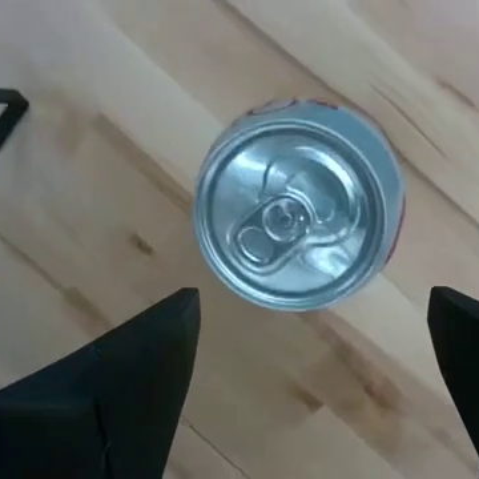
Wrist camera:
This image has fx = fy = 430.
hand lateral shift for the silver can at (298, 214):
6 mm left
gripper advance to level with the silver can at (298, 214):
20 mm
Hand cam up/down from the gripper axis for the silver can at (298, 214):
Up
